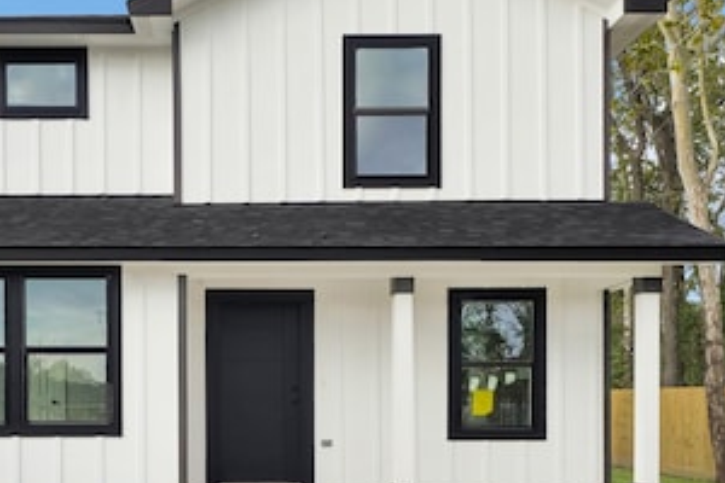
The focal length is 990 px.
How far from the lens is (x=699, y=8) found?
1477cm

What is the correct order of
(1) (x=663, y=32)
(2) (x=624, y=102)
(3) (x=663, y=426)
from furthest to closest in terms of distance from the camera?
(2) (x=624, y=102) → (3) (x=663, y=426) → (1) (x=663, y=32)

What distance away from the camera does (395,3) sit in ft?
35.6

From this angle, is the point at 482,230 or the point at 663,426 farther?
the point at 663,426

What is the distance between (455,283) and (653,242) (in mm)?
2067

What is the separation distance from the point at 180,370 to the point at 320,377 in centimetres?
175

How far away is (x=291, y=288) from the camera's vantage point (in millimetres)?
10825

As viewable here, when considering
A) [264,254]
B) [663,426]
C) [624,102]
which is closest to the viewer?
[264,254]

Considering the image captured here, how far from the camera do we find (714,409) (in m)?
16.0

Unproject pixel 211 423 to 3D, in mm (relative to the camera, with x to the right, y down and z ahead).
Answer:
(-1660, 1997, 10778)

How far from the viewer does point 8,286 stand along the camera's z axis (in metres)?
9.53

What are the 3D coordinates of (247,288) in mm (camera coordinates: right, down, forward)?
(-1266, 516, 10808)

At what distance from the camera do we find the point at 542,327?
1096 cm

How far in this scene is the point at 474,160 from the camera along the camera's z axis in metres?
10.9

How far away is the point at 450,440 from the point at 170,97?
4813 mm

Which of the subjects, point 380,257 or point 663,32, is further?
point 663,32

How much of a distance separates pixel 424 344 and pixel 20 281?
14.1ft

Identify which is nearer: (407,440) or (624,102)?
(407,440)

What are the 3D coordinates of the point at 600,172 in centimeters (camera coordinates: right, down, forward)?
(252, -75, 1109)

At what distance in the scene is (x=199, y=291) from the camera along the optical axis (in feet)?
34.9

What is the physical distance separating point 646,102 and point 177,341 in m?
18.1

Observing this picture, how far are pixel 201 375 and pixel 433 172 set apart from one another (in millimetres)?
3325

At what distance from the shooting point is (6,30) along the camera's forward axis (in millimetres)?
10192
